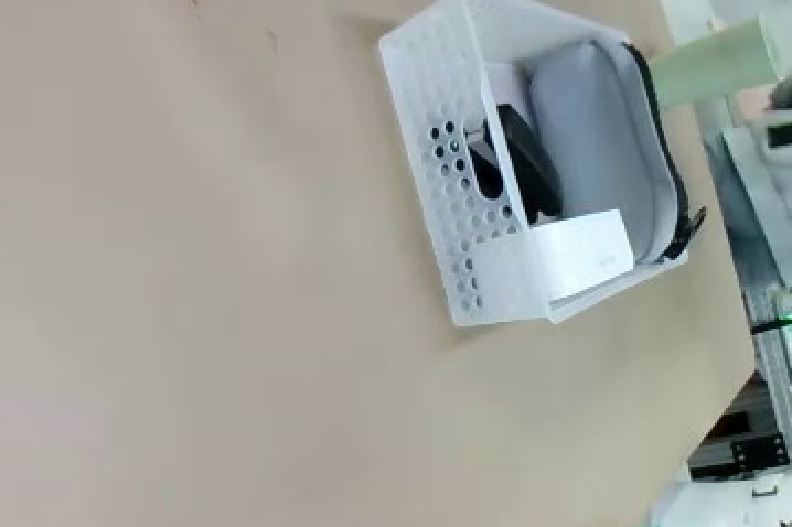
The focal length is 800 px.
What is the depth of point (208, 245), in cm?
35.2
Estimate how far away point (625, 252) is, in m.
0.58
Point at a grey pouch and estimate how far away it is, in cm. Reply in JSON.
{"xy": [590, 89], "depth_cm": 62.5}
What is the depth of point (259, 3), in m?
0.40
